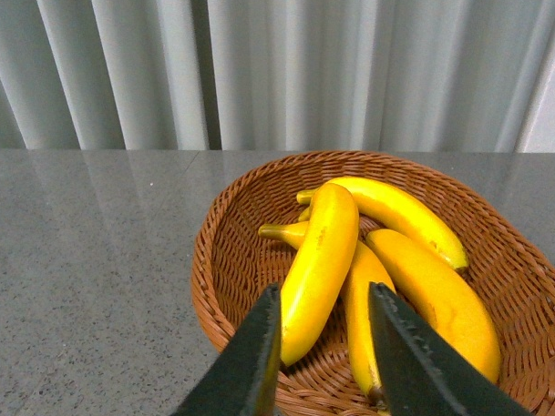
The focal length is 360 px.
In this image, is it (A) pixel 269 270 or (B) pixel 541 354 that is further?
(A) pixel 269 270

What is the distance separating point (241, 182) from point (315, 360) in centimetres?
19.3

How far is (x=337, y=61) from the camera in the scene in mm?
602

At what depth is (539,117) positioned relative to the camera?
59.0cm

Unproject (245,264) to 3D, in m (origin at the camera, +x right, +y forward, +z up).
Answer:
(-0.029, 0.330, -0.051)

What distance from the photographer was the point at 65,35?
576 mm

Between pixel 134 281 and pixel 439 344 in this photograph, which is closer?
pixel 439 344

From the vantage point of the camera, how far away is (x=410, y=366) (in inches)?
2.77

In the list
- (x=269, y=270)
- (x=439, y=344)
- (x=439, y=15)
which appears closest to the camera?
(x=439, y=344)

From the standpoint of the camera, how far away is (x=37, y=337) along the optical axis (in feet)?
0.941

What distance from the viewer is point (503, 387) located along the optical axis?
8.35 inches

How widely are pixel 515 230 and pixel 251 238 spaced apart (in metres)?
0.234

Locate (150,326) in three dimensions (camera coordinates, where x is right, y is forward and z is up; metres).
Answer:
(-0.103, 0.295, -0.097)

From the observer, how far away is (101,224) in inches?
16.93

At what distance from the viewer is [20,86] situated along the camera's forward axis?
0.615 meters

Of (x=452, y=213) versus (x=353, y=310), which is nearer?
(x=353, y=310)

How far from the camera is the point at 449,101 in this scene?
604mm

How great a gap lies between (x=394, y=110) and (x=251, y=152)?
0.870 feet

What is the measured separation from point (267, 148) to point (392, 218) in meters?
0.361

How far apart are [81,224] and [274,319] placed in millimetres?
422

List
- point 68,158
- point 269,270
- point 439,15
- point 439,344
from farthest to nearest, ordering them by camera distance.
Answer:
point 68,158
point 439,15
point 269,270
point 439,344

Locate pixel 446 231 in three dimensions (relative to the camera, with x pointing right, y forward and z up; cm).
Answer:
(15.7, 33.5, -2.2)

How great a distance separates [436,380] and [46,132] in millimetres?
764
